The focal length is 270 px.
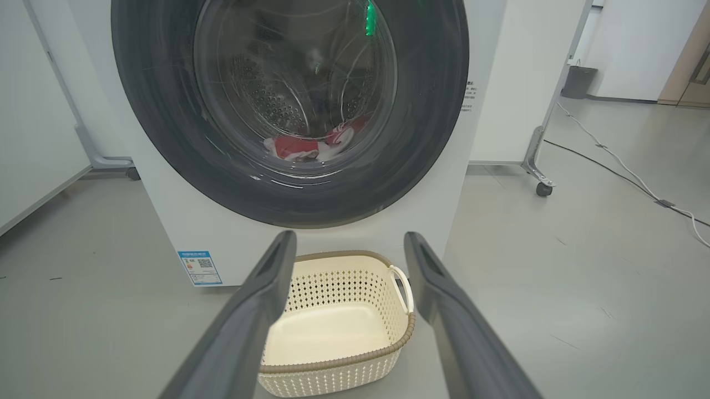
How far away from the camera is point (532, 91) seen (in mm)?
1010

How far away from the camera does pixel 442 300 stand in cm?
7.3

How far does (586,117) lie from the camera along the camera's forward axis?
7.175ft

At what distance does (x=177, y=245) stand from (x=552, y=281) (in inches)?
36.43

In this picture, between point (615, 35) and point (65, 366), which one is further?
point (615, 35)

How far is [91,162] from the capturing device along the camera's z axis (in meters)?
1.061

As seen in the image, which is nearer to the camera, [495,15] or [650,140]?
[495,15]

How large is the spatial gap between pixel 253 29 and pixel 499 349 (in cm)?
49.9

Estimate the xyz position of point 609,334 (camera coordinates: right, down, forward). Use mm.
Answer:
(575, 271, 588)

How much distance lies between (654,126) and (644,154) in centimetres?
93.5

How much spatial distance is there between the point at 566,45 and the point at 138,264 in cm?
154.4

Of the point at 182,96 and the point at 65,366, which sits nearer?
the point at 182,96

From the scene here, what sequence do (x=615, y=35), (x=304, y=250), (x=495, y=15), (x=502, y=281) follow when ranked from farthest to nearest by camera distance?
(x=615, y=35), (x=502, y=281), (x=304, y=250), (x=495, y=15)

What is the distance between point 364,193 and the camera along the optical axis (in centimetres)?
47.4

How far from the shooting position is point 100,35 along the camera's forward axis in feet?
1.131

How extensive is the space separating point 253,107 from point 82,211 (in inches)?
37.32

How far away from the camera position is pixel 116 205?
97.8 cm

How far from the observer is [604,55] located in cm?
252.3

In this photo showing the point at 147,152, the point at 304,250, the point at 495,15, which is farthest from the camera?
the point at 304,250

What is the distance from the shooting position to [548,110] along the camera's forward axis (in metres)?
1.054

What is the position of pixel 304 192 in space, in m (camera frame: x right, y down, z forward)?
(-0.090, -0.040, 0.483)

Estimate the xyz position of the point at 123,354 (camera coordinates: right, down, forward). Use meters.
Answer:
(-0.471, 0.284, 0.529)

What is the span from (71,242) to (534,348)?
51.08 inches
